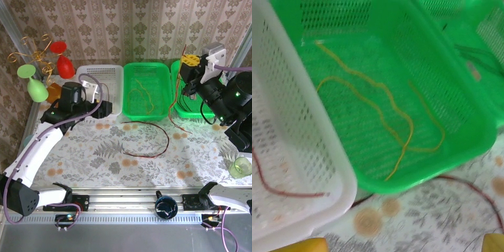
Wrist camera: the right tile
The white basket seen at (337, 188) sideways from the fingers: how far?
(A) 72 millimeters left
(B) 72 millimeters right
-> A
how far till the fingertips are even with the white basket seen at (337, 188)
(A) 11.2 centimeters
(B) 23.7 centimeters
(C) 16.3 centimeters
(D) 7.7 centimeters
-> C
